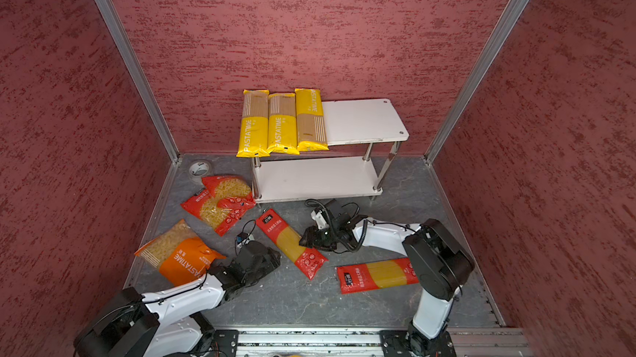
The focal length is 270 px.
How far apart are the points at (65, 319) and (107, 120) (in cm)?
55.2
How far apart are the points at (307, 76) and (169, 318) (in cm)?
82.7
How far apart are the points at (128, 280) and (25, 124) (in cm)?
58.3
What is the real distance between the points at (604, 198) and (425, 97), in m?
0.606
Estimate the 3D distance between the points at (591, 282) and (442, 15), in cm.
78.9
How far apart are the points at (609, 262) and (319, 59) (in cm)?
89.0
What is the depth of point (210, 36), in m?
0.852
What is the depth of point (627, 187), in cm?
53.5
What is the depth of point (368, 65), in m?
0.926
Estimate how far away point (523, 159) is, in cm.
77.6
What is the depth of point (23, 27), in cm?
55.7
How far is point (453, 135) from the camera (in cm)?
110.9
